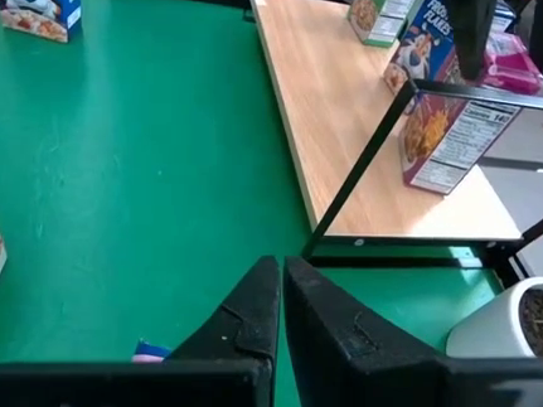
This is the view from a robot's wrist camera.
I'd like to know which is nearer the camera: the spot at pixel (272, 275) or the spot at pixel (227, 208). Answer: The spot at pixel (272, 275)
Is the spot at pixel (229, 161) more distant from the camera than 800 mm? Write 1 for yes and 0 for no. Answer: 0
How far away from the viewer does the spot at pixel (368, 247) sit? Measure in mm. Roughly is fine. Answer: 369 mm
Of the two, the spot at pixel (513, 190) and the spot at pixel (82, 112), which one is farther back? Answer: The spot at pixel (513, 190)
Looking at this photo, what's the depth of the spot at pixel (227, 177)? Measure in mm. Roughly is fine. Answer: 381 mm
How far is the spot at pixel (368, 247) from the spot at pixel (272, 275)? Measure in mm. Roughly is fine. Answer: 291 mm
